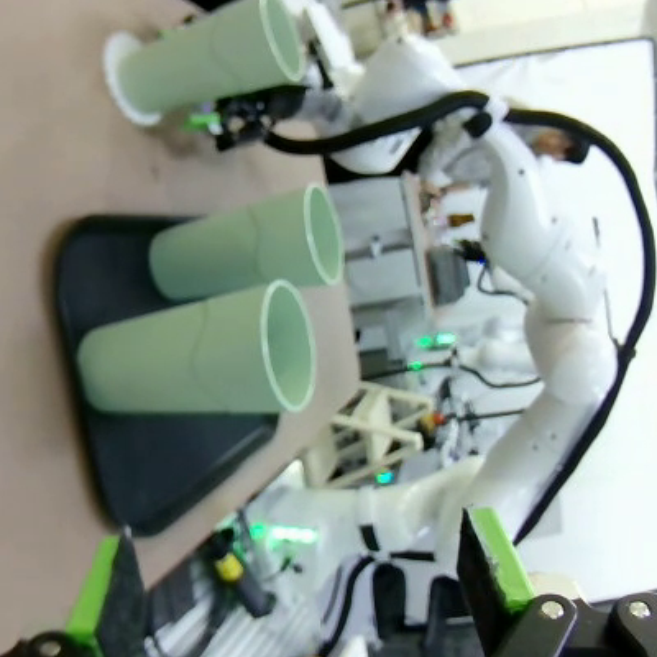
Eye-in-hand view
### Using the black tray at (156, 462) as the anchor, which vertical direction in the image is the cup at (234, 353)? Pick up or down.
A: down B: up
B

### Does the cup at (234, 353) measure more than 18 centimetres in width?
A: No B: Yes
A

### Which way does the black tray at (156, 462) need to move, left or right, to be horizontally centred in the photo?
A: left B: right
B

